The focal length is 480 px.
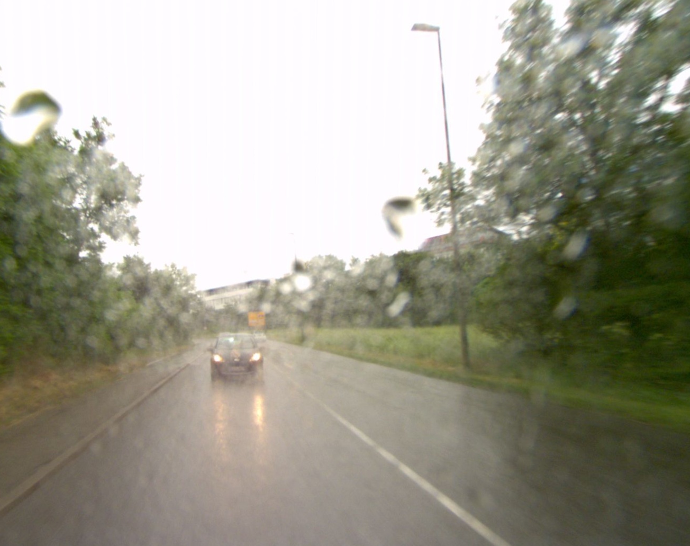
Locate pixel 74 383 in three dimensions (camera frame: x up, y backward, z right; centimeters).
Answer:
(-323, -1277, -810)

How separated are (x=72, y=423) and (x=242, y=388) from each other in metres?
6.48

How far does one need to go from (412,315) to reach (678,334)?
4984 centimetres

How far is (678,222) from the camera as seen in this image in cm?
1019

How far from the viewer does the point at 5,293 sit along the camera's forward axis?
31.6 ft

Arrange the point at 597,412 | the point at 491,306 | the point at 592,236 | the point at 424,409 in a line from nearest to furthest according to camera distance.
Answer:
the point at 597,412, the point at 424,409, the point at 592,236, the point at 491,306

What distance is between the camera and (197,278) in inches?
2596

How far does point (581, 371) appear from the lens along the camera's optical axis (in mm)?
11859

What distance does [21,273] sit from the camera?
10.7 meters

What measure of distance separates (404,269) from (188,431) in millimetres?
56248

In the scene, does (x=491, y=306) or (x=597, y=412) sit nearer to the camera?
(x=597, y=412)

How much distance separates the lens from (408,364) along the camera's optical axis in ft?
57.7

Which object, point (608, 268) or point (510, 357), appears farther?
point (510, 357)

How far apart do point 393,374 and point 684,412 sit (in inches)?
318

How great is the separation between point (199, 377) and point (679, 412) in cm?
1291

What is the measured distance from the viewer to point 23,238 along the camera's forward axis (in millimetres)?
10209

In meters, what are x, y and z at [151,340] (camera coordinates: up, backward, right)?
(-4.88, -33.25, -14.40)

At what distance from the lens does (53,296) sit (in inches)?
471

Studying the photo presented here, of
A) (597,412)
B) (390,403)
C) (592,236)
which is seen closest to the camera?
(597,412)

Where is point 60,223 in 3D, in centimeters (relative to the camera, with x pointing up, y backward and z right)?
(174, -1446, -937)

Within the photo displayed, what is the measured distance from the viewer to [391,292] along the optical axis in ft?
203

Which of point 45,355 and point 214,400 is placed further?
point 45,355

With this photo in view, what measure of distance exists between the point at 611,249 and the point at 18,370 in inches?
567
